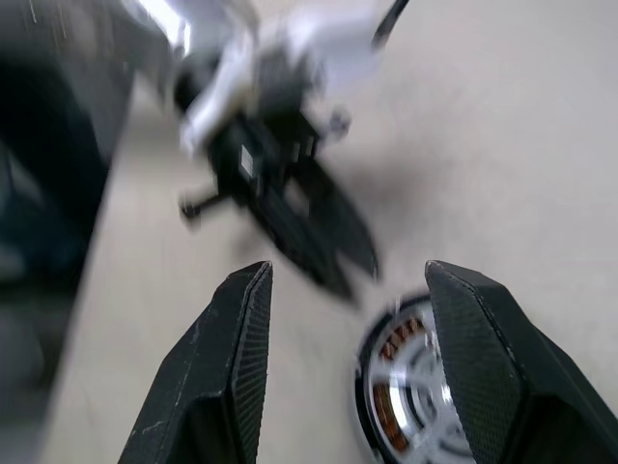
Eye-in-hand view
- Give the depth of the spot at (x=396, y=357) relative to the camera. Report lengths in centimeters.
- Estimated at 17.6cm.
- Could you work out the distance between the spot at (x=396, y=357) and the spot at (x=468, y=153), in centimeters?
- My estimate is 17.1cm.
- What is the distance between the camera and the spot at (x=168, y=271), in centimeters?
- 21.4cm, roughly.
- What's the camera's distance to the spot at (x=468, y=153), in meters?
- Close to 0.276m.
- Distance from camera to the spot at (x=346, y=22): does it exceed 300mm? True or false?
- False.
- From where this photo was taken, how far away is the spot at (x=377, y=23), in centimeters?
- Depth: 17.6cm.
